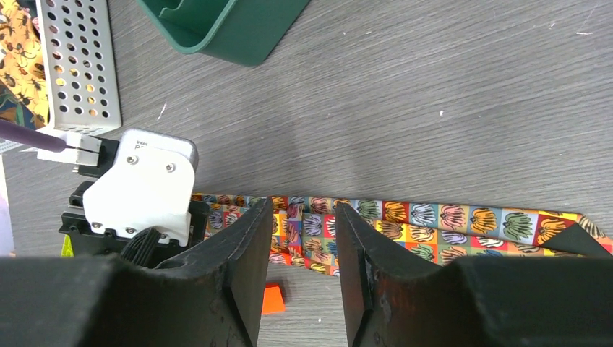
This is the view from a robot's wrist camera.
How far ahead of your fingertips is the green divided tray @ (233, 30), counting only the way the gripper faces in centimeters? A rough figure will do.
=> 16 cm
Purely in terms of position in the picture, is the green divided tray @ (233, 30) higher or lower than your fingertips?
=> higher
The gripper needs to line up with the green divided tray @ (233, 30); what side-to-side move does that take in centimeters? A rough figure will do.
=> left 6 cm
